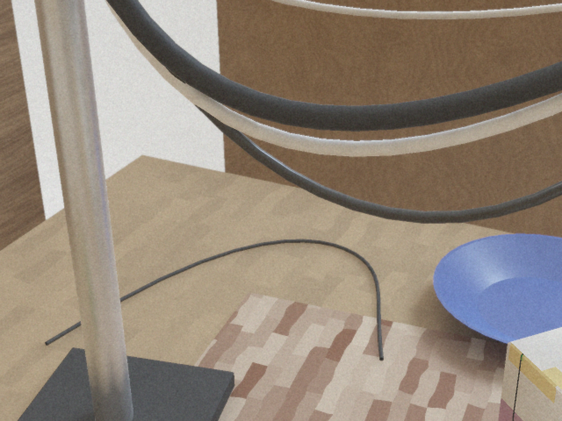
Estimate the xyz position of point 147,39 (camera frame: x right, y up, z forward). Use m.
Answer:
(-0.063, 0.081, 0.440)

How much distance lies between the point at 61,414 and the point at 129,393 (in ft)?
0.161

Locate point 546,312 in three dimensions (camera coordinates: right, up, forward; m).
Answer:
(0.195, -0.075, 0.682)

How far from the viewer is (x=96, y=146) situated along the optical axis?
48.0cm

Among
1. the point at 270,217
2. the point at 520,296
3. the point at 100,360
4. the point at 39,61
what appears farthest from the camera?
the point at 39,61

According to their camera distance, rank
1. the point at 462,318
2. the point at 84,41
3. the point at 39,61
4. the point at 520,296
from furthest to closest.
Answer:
the point at 39,61, the point at 520,296, the point at 462,318, the point at 84,41

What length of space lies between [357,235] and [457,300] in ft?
0.455

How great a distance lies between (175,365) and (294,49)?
0.501 meters

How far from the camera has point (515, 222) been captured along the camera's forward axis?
0.993 metres

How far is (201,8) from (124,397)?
3338 mm

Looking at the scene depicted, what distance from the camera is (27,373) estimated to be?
0.637 meters

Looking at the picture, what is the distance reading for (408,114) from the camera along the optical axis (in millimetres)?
425

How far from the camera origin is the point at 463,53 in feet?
3.073

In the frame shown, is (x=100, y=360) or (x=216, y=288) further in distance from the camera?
(x=216, y=288)

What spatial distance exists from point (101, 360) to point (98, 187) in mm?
110

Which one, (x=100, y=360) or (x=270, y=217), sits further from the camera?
(x=270, y=217)

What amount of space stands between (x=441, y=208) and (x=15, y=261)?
1.562 feet

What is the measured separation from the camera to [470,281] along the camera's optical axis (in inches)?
27.97

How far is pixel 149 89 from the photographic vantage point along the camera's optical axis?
295.5 cm

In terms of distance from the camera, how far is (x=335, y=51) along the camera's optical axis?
100.1 cm

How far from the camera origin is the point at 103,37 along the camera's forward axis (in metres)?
3.441

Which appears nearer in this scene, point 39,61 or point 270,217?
point 270,217

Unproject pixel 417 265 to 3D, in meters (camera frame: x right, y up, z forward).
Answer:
(0.111, -0.044, 0.752)
